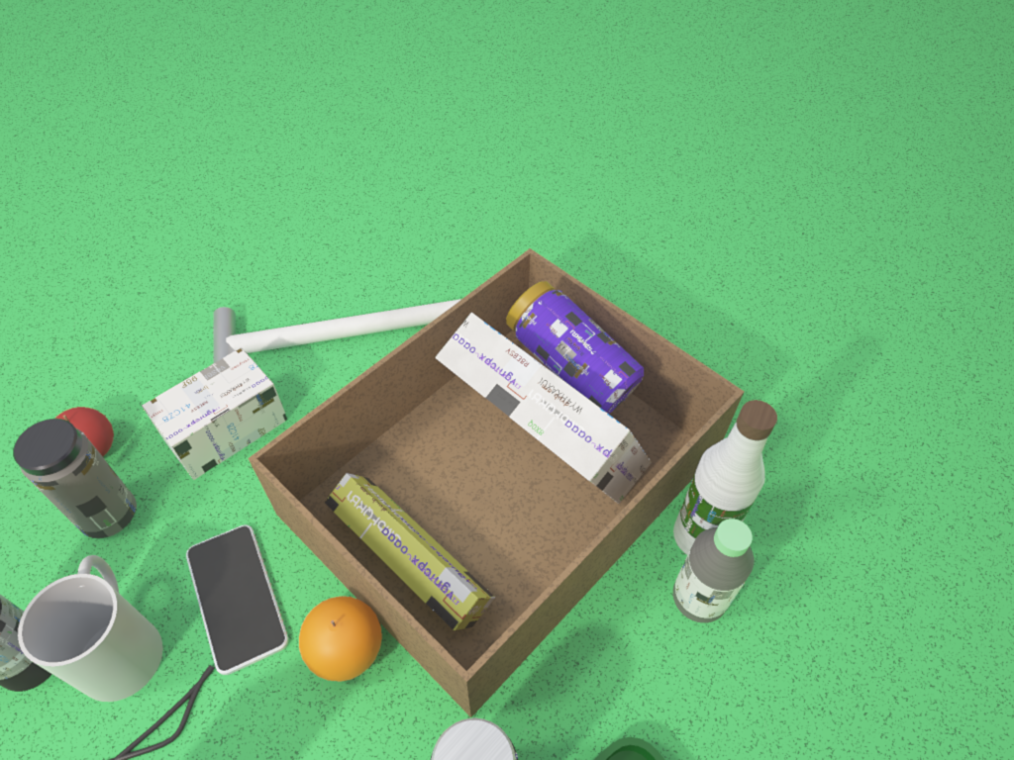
> How much distance separates the camera from the bottle at x=727, y=476 in centimetres?
69.7
> What's the camera depth reading for the phone at x=236, y=600 in centimetres?
78.1
> What is the Euclidean distance between the phone at x=236, y=600 and the bottle at x=727, y=476 in centimetres?
49.5
> What depth would a depth sensor at the camera report for the box at x=410, y=551 in centimetres?
76.3
> Give me the difference in range between pixel x=931, y=166 and pixel x=375, y=653, the first being farther. (in centimetres)
48.1
> Of pixel x=417, y=475 and pixel x=35, y=219, which is a longer way from the camera?
pixel x=35, y=219
> Range to the jar at x=573, y=346 in centimetres?
80.5
